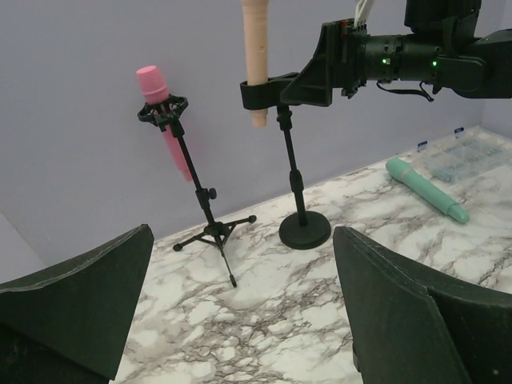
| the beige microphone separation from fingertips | 15.2 inches |
